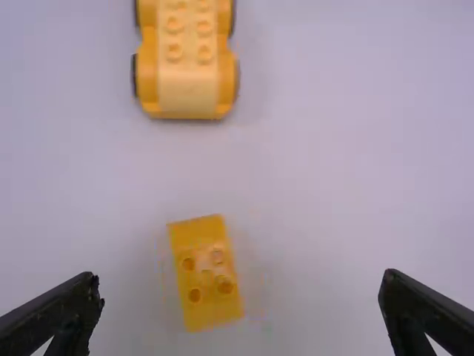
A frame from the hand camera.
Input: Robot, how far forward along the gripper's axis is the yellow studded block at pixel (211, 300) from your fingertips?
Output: 3.9 cm
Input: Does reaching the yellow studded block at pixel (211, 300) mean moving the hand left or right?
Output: left
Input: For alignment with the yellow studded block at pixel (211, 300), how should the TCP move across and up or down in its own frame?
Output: left by 1.5 cm and down by 5.0 cm
